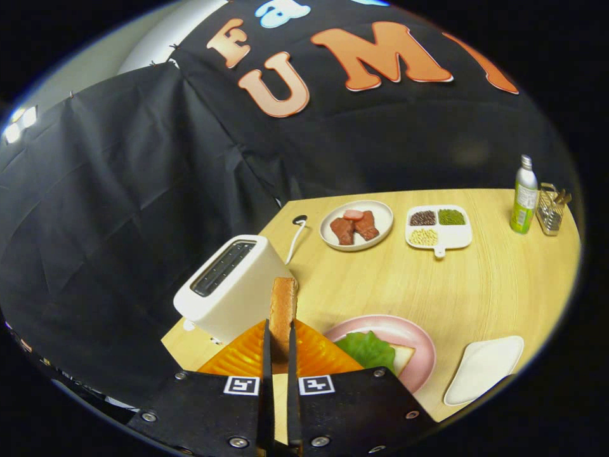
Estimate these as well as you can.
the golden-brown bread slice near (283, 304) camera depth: 5.5 in
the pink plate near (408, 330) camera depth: 9.9 in
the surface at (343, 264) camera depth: 18.1 in
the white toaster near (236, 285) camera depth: 11.6 in
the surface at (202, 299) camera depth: 10.3 in
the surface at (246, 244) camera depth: 14.9 in
